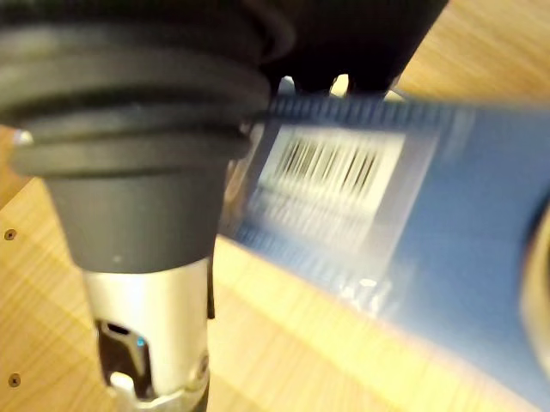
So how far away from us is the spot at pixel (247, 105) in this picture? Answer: 65 millimetres from the camera.
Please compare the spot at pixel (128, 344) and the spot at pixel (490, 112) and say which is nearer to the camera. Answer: The spot at pixel (490, 112) is nearer the lens.
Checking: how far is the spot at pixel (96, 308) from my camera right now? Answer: 82 millimetres, roughly.
